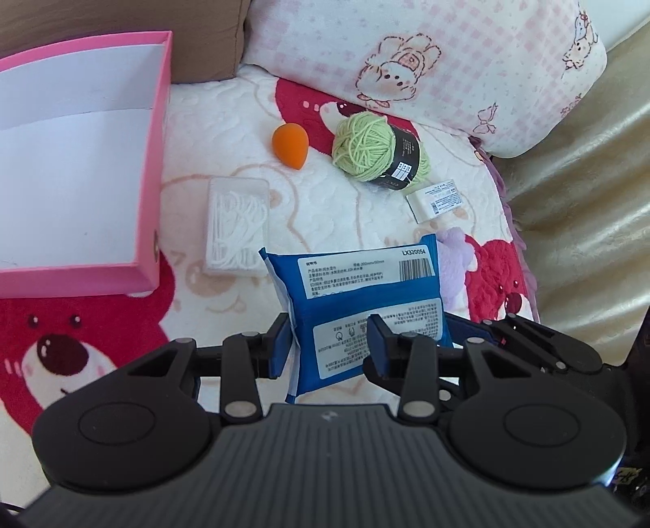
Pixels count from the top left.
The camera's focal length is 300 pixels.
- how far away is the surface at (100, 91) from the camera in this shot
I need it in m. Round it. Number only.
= 0.21
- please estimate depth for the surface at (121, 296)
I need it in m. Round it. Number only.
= 0.22
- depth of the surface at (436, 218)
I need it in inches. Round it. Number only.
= 16
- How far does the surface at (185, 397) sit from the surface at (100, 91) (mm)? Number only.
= 316
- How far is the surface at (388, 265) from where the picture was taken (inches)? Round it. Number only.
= 7
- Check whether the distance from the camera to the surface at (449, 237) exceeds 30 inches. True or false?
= False.
